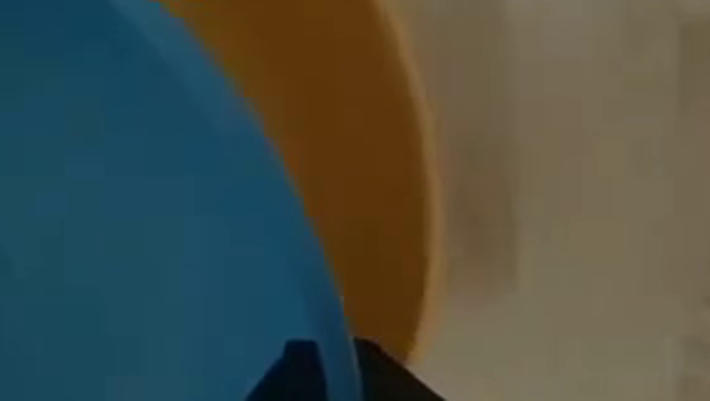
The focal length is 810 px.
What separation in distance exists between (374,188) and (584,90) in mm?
56

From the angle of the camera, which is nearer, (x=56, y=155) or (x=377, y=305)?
(x=56, y=155)

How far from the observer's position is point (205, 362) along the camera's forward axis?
113 millimetres

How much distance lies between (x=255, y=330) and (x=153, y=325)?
16mm

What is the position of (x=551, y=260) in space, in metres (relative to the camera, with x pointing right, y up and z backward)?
(0.049, -0.015, -0.211)

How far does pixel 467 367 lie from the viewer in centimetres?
21.3

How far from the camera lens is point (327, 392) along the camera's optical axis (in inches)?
3.37

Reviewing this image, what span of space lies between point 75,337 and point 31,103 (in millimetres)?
35

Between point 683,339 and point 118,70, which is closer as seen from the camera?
point 118,70

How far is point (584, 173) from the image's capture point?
208 mm

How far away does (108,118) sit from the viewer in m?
0.107

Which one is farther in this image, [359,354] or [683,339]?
[683,339]

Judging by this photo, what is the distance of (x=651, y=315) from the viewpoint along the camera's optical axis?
215 mm

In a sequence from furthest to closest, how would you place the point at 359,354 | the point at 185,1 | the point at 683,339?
the point at 683,339
the point at 185,1
the point at 359,354

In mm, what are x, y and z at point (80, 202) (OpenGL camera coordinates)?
(-39, 0, -112)

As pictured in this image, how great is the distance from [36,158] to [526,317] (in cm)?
14.0

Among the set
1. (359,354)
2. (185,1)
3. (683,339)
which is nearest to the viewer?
(359,354)

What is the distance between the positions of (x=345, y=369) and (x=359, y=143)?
0.116 meters

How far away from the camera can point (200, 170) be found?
10.7cm

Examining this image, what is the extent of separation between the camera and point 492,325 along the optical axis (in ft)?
0.695

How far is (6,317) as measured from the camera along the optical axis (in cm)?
11.7

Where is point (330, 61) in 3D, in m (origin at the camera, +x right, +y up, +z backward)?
(-0.007, 0.034, -0.200)
